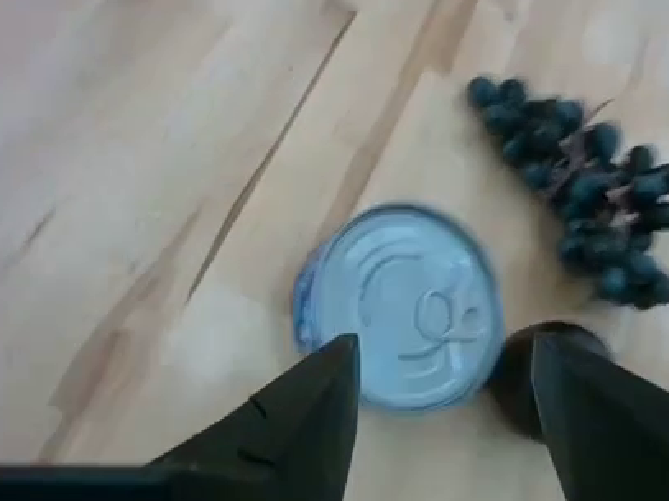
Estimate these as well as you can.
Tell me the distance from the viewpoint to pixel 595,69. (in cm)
33 centimetres

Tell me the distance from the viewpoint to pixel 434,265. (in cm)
22 centimetres

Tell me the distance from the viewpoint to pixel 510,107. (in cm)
27 centimetres

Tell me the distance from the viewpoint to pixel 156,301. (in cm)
21 centimetres

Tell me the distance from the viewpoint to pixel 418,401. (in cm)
20 centimetres

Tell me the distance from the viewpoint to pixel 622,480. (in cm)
7 centimetres

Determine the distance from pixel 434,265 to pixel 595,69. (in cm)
22 centimetres

